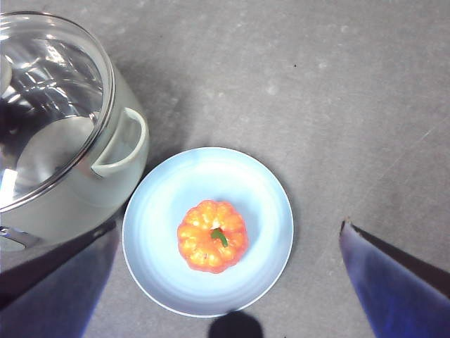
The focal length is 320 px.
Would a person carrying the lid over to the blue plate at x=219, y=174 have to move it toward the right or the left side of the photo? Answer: right
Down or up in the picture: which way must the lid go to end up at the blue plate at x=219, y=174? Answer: down
